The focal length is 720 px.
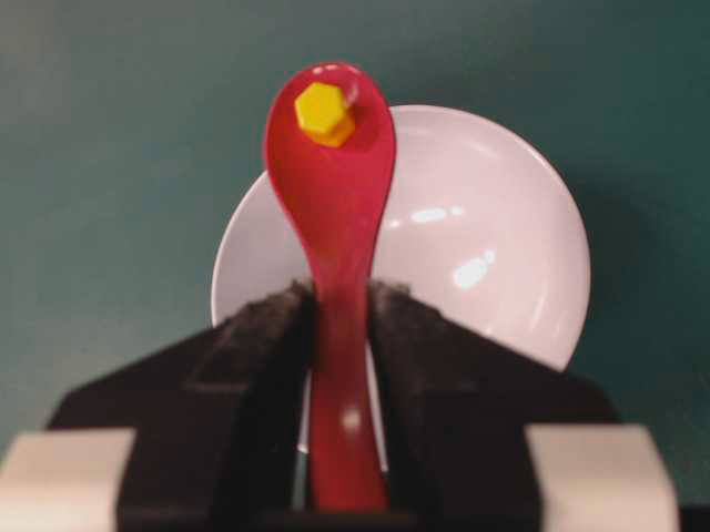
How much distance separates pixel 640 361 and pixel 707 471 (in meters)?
0.050

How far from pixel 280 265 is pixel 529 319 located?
0.114 metres

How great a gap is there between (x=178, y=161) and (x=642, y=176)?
0.252m

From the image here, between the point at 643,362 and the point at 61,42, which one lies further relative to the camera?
the point at 61,42

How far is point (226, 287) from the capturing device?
1.008 ft

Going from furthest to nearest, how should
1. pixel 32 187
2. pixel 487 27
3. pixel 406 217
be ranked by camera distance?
pixel 32 187 > pixel 487 27 > pixel 406 217

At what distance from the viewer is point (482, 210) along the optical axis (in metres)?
0.327

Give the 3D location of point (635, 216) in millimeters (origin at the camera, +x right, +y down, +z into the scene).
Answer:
(132, -28, 335)

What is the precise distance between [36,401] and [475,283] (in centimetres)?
24.1

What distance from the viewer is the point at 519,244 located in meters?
0.313

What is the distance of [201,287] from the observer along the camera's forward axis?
0.384 meters

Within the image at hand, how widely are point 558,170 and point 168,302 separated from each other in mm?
213

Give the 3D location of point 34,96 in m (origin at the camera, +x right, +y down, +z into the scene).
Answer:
(-0.207, -0.118, 0.473)

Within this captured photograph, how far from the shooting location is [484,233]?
32.9 cm

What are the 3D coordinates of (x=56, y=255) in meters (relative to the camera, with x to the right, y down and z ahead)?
(-0.171, -0.012, 0.418)

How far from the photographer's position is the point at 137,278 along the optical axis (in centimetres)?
39.7

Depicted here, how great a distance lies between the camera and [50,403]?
1.257ft

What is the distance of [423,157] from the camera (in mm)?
328

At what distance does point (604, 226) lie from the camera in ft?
1.104

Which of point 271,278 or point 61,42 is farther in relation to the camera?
point 61,42

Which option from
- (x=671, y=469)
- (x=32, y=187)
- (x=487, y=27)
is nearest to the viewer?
(x=671, y=469)

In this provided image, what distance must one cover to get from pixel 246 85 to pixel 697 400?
0.957 feet

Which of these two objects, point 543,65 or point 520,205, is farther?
point 543,65
